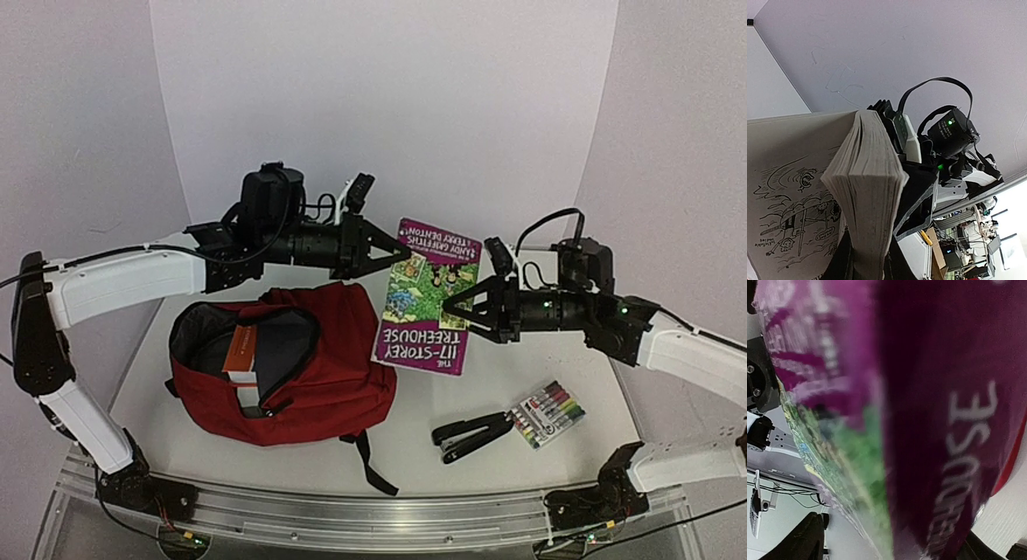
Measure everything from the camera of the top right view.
Find the distance between the spot at <916, 7> and the camera.
Answer:
Approximately 48.4 cm.
i need the depth for the spot at <987, 125>
Answer:
Approximately 59.4 cm.
Is the spot at <902, 41> further back in the scene than the page block located at <866, 192>?
Answer:
Yep.
More than 70 cm between the camera and the spot at <777, 84>?
Answer:
Nope.
